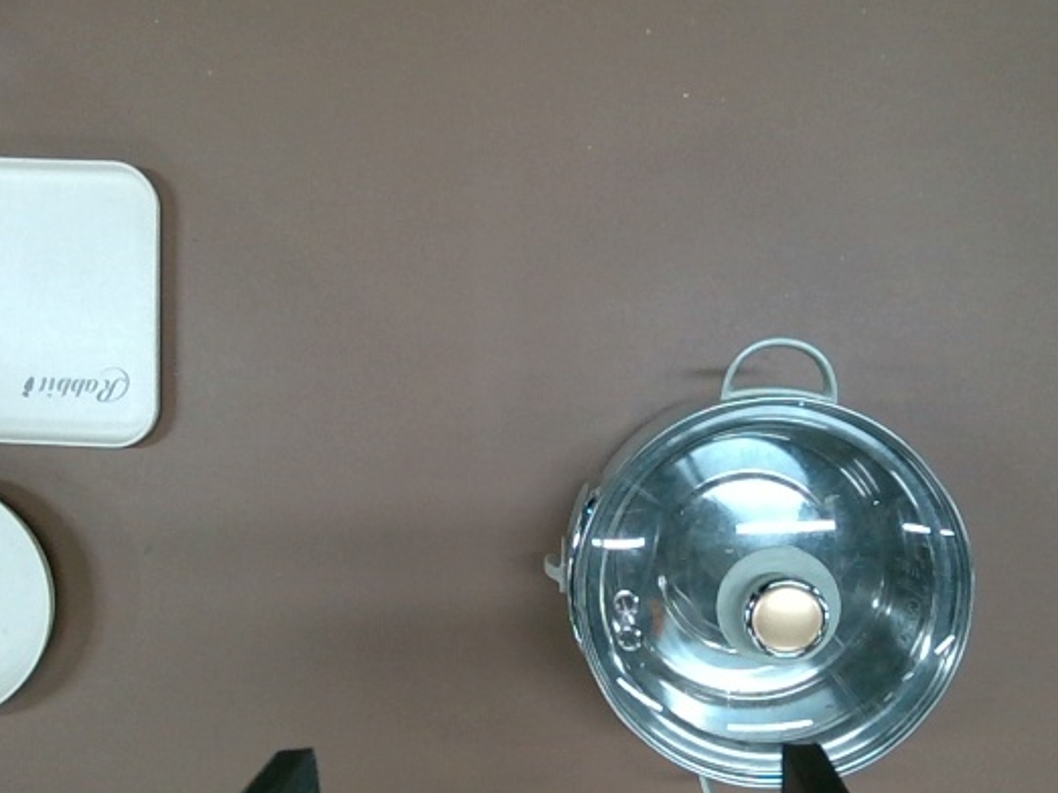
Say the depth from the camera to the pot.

Estimated at 16 inches.

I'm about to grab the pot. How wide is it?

Something like 9 inches.

